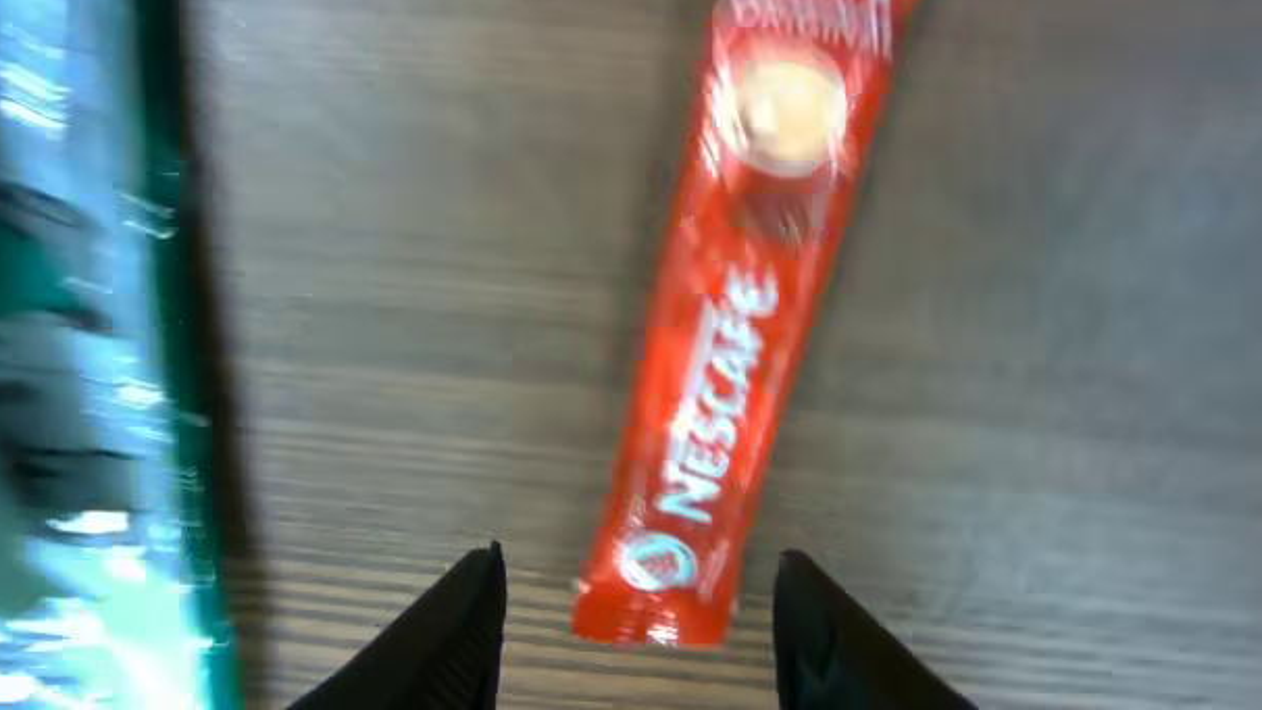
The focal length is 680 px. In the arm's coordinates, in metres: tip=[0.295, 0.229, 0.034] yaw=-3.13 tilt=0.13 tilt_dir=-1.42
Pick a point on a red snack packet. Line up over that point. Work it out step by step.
Red snack packet: at (809, 19)
Where the gripper would land: (641, 489)
Error right in the picture ~ 0.024 m
Error up in the picture ~ 0.076 m
Picture right, in the arm's axes = (cos(yaw), sin(yaw)) = (cos(-3.13), sin(-3.13)) = (-1.000, -0.012)
Picture up, in the arm's axes = (-sin(yaw), cos(yaw)) = (0.012, -1.000)
Move = error right * picture right + error up * picture up = 0.024 * (-1.000, -0.012) + 0.076 * (0.012, -1.000) = (-0.023, -0.076) m
Target = tip + move = (0.295, 0.229) + (-0.023, -0.076) = (0.272, 0.153) m
Distance to move = sqrt((-0.023)**2 + (-0.076)**2) = 0.079 m
Lined up before the move (within 0.02 m)? 0.079 >= 0.02, so no
